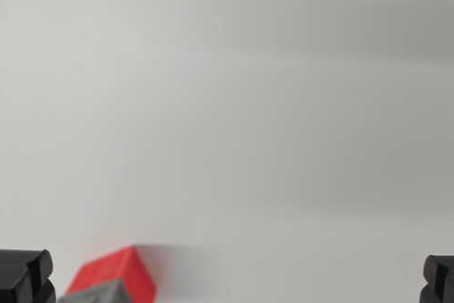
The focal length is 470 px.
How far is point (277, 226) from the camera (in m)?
0.431
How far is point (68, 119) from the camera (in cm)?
39.8
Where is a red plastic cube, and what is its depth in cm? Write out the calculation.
Pixel: (124, 265)
Edges: (86, 264), (155, 292)
Size in the image = √((155 - 86)² + (292 - 264)²) = 74 px
Real size ≈ 6.8 cm
Depth = focal length × real size / size in the image = 470 × 6.8 / 74 = 43.2 cm
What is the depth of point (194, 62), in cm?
38.8
